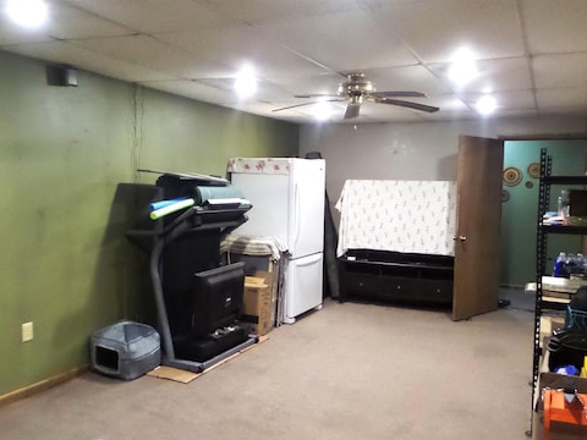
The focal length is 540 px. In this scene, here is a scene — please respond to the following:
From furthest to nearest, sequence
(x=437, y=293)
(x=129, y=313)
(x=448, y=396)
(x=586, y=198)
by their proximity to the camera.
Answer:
(x=437, y=293), (x=129, y=313), (x=448, y=396), (x=586, y=198)

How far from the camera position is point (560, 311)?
127 inches

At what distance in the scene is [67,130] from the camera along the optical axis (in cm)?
371

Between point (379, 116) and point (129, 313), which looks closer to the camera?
point (129, 313)

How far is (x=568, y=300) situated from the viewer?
3.13 meters

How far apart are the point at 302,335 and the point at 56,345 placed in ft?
6.90

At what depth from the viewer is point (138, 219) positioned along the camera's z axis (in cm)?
430

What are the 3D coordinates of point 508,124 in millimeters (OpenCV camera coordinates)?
(2357, -1054, 5925)

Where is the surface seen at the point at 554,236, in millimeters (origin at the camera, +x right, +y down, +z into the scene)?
(3491, 221, 7211)

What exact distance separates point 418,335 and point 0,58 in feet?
12.9

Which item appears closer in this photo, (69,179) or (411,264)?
(69,179)

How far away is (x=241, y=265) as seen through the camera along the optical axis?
14.8 feet

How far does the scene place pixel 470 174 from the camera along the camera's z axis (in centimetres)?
559

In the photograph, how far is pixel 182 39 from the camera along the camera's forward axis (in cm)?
286

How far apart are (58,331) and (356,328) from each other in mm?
2679

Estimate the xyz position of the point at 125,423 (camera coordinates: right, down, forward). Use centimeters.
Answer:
(-97, 117, 313)

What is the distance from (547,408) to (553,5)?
1583mm

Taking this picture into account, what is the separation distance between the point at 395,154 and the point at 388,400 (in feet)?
11.9

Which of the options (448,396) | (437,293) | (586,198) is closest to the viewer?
(586,198)

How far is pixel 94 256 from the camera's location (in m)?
3.97

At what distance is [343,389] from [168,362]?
1.33 m

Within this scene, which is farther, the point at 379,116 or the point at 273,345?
the point at 379,116

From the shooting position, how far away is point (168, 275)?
4.19 m
